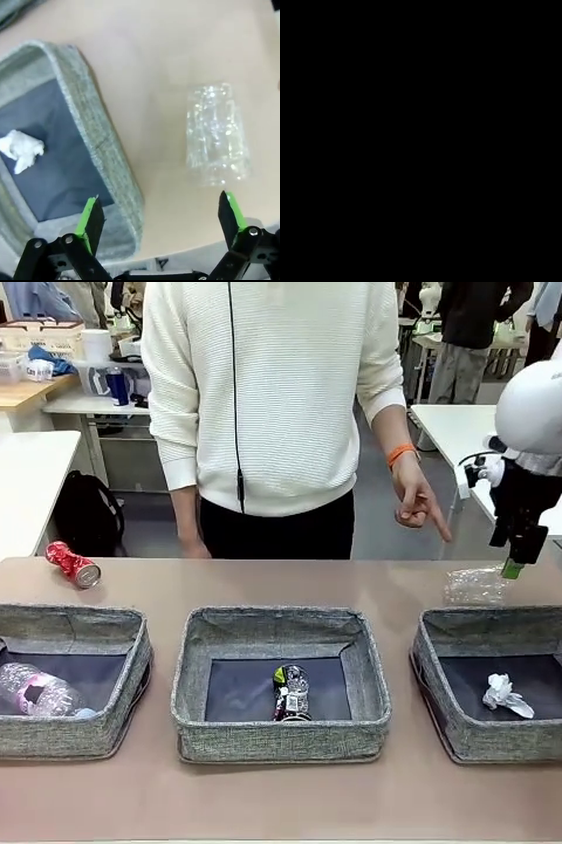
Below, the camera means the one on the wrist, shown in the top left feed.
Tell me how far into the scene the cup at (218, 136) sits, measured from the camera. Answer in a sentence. The depth is 28.0 centimeters.
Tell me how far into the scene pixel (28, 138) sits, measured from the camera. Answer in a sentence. The depth is 27.6 centimeters.
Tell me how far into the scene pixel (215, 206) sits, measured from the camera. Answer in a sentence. The depth is 32.6 centimeters.
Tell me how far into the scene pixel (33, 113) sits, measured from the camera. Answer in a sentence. The depth is 27.7 centimeters.
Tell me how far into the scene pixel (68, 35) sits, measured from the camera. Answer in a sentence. The depth is 24.9 centimeters.
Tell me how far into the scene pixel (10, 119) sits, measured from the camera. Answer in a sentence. The depth is 27.9 centimeters.
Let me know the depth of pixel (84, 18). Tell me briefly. Maybe 24.2 centimeters.
